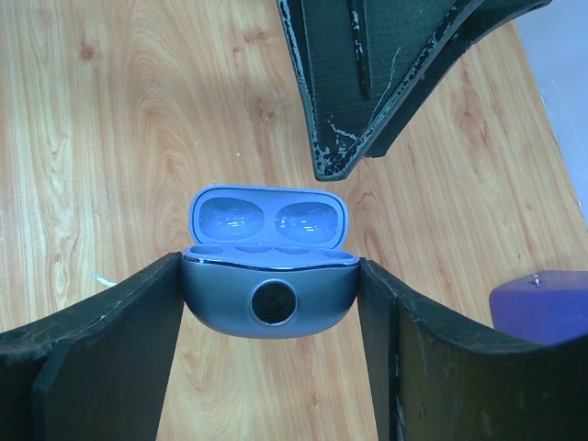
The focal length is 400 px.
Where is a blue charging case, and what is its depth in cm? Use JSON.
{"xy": [269, 275], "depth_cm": 12.8}
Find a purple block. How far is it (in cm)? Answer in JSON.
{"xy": [554, 305], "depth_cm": 38.2}
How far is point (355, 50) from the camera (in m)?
0.134
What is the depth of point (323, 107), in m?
0.144
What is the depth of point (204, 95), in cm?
38.4
